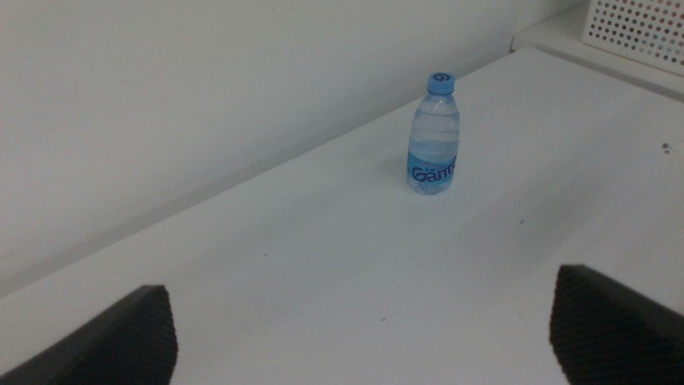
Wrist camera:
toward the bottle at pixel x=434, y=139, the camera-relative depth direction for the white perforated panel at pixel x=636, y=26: closer
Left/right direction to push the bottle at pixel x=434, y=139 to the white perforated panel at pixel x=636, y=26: right.
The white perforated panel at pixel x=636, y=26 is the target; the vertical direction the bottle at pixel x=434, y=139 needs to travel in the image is up.
